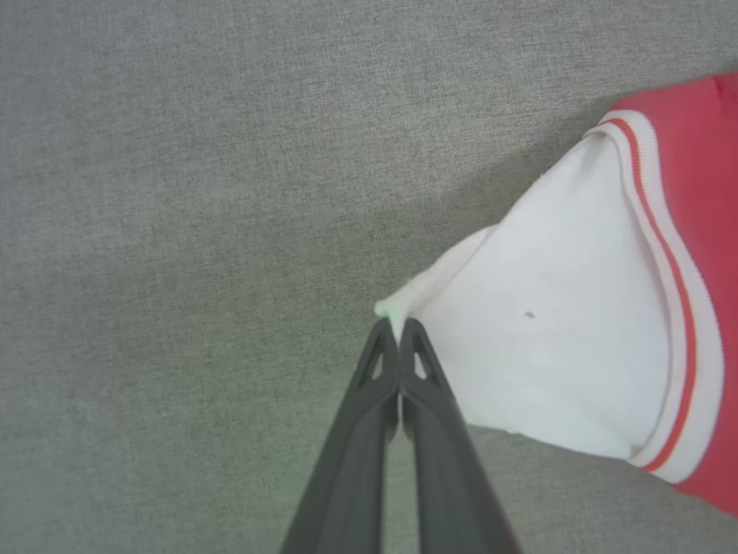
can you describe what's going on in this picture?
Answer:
a dark two-fingered gripper is pinching the tip of a piece of fabric. the fabric lies on a plain grey, cloth-like surface and runs off the right side of the view. nothing else is on the surface.
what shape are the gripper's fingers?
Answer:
they're long and slim, tapering to narrow tips.
Work out how far the surface at column 294, row 215 is from the surface at column 702, row 258.
Answer:
Around 0.171 m.
What is the distance between the camera and the garment at column 575, row 322?
Answer:
Depth: 0.140 m.
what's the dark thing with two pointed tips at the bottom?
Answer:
it's a gripper with two narrow fingers.
How far do you reckon the surface at column 713, row 292 is from the garment at column 575, row 322?
Answer:
Close to 0.061 m.
